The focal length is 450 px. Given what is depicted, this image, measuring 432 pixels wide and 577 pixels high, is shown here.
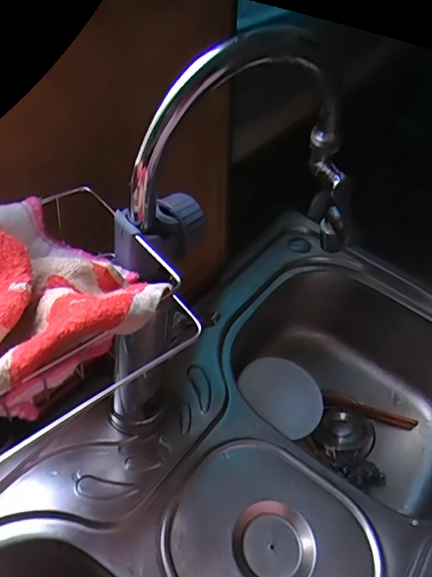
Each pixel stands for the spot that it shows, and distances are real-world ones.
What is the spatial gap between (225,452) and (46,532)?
0.176 meters

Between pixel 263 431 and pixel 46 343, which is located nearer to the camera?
pixel 46 343

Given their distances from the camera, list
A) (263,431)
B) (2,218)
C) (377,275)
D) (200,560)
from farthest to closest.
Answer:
(377,275), (263,431), (200,560), (2,218)

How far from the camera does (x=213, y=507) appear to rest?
0.427m

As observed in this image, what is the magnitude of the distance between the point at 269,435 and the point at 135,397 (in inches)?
5.93

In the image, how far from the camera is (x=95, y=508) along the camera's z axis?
16.17 inches

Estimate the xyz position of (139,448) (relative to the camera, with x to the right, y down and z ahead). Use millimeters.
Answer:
(-75, 158, 448)

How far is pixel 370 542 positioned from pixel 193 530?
6.46 inches

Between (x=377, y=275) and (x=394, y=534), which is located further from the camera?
(x=377, y=275)

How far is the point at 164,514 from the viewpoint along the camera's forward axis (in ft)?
1.370

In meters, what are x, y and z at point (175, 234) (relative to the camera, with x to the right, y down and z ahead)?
(-0.027, -0.036, 0.303)

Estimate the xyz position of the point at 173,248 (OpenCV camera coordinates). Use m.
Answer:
(-0.029, -0.027, 0.309)

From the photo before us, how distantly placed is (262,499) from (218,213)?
300mm

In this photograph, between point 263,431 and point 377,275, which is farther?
point 377,275

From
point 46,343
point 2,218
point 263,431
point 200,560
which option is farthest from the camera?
point 263,431

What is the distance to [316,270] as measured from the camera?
0.664 meters

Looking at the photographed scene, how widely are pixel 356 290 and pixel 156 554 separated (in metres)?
0.437

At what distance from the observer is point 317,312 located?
67.8 centimetres

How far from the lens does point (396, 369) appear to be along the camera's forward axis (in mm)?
673

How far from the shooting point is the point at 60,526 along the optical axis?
40.0 centimetres

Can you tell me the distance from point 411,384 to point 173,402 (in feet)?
1.263

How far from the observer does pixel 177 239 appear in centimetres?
30.6

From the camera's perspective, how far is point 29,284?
0.759ft
